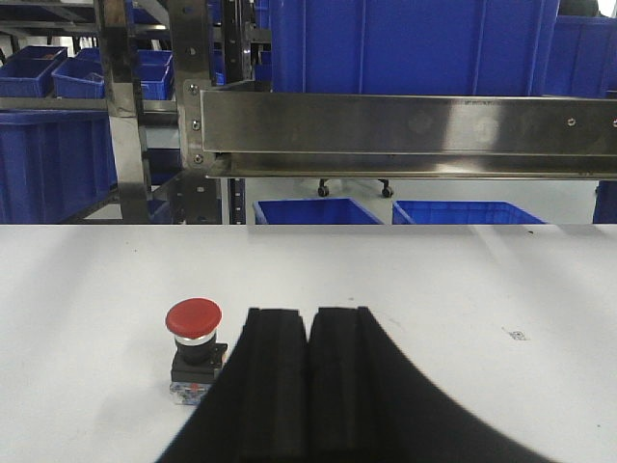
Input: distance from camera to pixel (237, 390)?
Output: Approximately 82 millimetres.
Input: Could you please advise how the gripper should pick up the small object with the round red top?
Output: Grip it gently by its sides
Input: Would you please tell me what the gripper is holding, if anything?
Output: It doesn't appear to hold anything
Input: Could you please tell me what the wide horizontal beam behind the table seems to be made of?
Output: Shiny metal
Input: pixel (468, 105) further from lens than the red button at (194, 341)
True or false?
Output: True.
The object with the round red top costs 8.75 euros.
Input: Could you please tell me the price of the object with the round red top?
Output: 8.75 euros
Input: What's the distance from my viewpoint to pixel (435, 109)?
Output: Approximately 563 millimetres.
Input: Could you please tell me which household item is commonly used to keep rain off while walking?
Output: An umbrella
